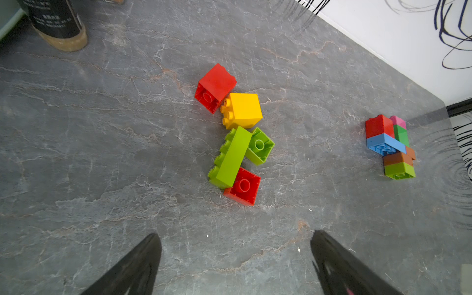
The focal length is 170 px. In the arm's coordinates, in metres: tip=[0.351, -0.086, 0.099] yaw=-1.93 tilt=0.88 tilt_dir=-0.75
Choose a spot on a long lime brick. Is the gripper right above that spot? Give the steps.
Long lime brick: at (222, 174)
Where the gripper would land: (198, 225)
Error right in the image ≈ 0.013 m
Error up in the image ≈ 0.047 m
Image right, in the arm's axes = (cos(yaw), sin(yaw)) = (cos(-1.93), sin(-1.93)) = (-0.352, -0.936)
Image up, in the arm's axes = (-sin(yaw), cos(yaw)) = (0.936, -0.352)
Move = error right × image right + error up × image up = 0.013 × (-0.352, -0.936) + 0.047 × (0.936, -0.352) = (0.039, -0.029) m
New position = tip + move = (0.351, -0.086) + (0.039, -0.029) = (0.390, -0.115) m
Length of the move = √(0.039² + (-0.029)²) = 0.049 m
Lined up (within 0.02 m)? 0.049 ≥ 0.02, so no
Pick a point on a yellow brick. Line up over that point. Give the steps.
Yellow brick: at (241, 112)
Where the gripper would land: (198, 225)
Error right in the image ≈ 0.037 m
Error up in the image ≈ 0.118 m
Image right, in the arm's axes = (cos(yaw), sin(yaw)) = (cos(-1.93), sin(-1.93)) = (-0.352, -0.936)
Image up, in the arm's axes = (-sin(yaw), cos(yaw)) = (0.936, -0.352)
Move = error right × image right + error up × image up = 0.037 × (-0.352, -0.936) + 0.118 × (0.936, -0.352) = (0.097, -0.076) m
New position = tip + move = (0.351, -0.086) + (0.097, -0.076) = (0.448, -0.162) m
Length of the move = √(0.097² + (-0.076)²) = 0.123 m
Lined up before moving (within 0.02 m)? 0.123 ≥ 0.02, so no
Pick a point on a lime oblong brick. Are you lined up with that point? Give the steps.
Lime oblong brick: at (399, 171)
Where the gripper would land: (198, 225)
Error right in the image ≈ 0.364 m
Error up in the image ≈ 0.074 m
Image right, in the arm's axes = (cos(yaw), sin(yaw)) = (cos(-1.93), sin(-1.93)) = (-0.352, -0.936)
Image up, in the arm's axes = (-sin(yaw), cos(yaw)) = (0.936, -0.352)
Move = error right × image right + error up × image up = 0.364 × (-0.352, -0.936) + 0.074 × (0.936, -0.352) = (-0.059, -0.367) m
New position = tip + move = (0.351, -0.086) + (-0.059, -0.367) = (0.292, -0.453) m
Length of the move = √((-0.059)² + (-0.367)²) = 0.372 m
Lined up (within 0.02 m)? 0.372 ≥ 0.02, so no
